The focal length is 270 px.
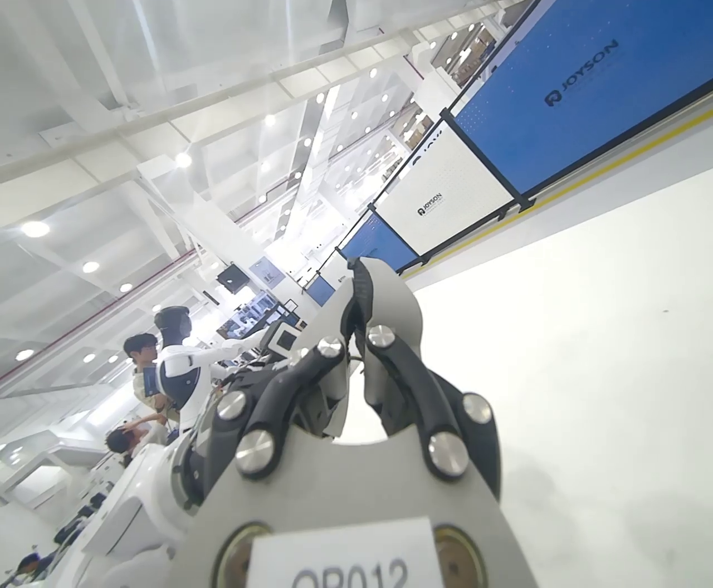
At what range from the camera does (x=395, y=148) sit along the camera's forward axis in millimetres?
8383

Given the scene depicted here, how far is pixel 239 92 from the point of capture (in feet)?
18.31

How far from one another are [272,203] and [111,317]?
5.13 m

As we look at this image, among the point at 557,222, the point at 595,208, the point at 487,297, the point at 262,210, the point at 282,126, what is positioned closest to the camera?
the point at 487,297

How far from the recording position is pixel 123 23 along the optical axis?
3875mm

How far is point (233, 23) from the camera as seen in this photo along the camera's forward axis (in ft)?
15.96

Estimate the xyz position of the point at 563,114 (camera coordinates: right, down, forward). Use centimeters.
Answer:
(141.1, -115.6, 173.9)

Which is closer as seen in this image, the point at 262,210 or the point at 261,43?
the point at 261,43

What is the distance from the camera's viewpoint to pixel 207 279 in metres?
6.82

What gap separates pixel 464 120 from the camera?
6.925ft

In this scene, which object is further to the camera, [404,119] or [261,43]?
[404,119]

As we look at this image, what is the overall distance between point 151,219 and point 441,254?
21.156 feet

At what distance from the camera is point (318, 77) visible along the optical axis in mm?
6359

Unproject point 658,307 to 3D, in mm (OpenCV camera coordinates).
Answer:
(268, 23, 226)

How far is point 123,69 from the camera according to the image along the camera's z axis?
4.28m

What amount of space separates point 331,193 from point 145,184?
4.56m

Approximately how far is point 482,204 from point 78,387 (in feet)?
32.54

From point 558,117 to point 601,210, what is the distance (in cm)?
84.0

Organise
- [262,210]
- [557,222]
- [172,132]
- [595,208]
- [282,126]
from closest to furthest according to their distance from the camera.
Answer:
1. [595,208]
2. [557,222]
3. [172,132]
4. [282,126]
5. [262,210]

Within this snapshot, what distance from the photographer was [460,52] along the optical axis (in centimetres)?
839.6

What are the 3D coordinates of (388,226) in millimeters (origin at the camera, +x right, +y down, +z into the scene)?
(391, -738, 3385)

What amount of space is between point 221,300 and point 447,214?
6156mm

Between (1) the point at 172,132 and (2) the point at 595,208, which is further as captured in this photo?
(1) the point at 172,132
